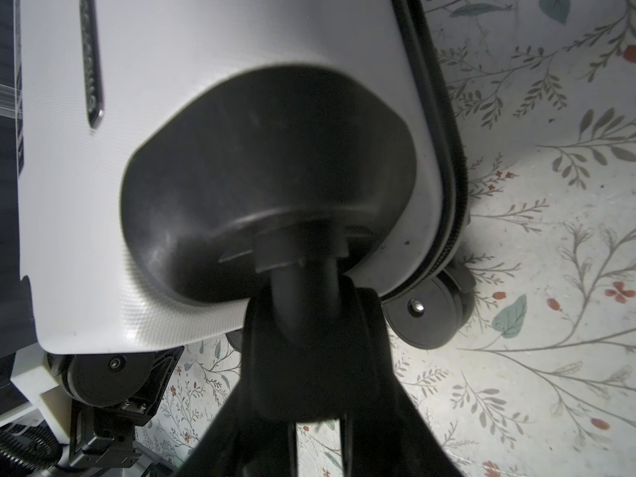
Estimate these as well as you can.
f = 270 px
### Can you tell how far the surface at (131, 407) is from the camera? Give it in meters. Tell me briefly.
Roughly 0.280 metres.

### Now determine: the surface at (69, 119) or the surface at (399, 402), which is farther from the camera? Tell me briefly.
The surface at (69, 119) sits farther back.

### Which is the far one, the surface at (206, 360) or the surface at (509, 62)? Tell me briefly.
That's the surface at (206, 360).

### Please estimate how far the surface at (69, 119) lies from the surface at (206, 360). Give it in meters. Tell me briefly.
Roughly 0.410 metres.

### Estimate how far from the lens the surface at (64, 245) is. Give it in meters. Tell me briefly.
About 0.115 metres from the camera.

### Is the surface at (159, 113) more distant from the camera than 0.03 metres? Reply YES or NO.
YES

